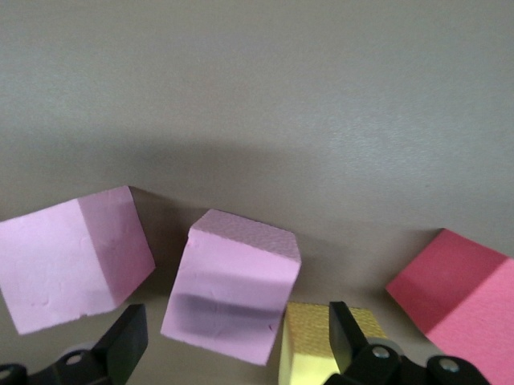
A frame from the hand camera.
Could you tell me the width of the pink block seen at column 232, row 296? 5.9 centimeters
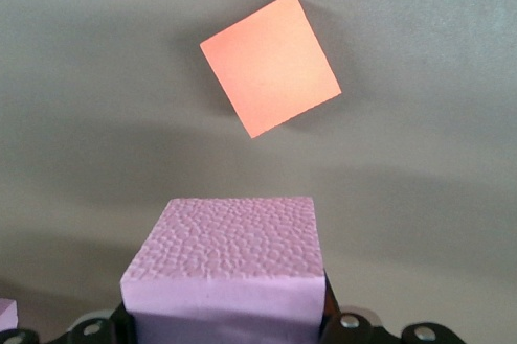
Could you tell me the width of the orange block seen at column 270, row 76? 5.8 centimeters
